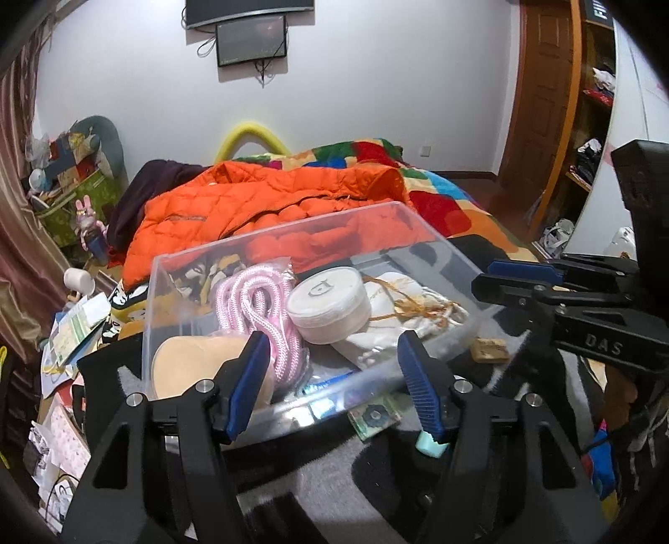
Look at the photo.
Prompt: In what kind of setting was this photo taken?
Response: The photo was taken in a cluttered bedroom with a bed and shelving.

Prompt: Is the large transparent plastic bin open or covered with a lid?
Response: Open, without a lid

Prompt: How much distance separates the camera from the point seen at column 374, row 416? A rough figure will do. Say it as you would aloud.
Response: one hundred sixty-one millimetres

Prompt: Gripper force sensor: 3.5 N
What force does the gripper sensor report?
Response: The gripper force sensor reports 3.5 N.

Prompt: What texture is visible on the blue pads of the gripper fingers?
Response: Ridged or bumpy

